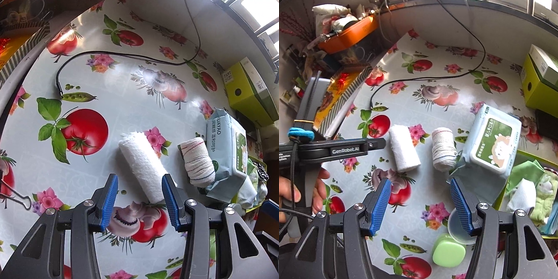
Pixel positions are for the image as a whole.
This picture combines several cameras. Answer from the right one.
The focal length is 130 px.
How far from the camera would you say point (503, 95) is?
29.3cm

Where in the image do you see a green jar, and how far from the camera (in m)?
(448, 252), 0.141 m

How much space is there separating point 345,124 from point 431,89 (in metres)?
0.279

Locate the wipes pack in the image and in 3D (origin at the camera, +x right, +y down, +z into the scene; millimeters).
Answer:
(492,143), at (118, 6, 187)

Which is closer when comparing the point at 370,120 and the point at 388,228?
the point at 388,228

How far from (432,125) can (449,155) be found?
0.102m

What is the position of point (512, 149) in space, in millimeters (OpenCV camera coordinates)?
(153, 15, 178)

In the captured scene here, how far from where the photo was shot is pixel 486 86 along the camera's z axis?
0.314 m

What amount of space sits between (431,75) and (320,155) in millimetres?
363

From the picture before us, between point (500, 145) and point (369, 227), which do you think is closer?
point (369, 227)

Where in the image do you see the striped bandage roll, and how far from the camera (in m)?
[444,149], 0.226 m

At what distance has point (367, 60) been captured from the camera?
491 mm

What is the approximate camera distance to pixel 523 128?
0.246 metres

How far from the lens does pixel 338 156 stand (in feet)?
0.402

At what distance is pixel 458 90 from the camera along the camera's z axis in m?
0.326

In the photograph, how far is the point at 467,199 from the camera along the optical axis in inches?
3.26

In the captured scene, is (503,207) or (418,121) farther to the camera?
(418,121)

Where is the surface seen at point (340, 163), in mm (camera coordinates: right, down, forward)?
(-219, 65, 320)

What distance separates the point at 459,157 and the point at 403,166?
10.7cm

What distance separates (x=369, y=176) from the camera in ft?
0.938
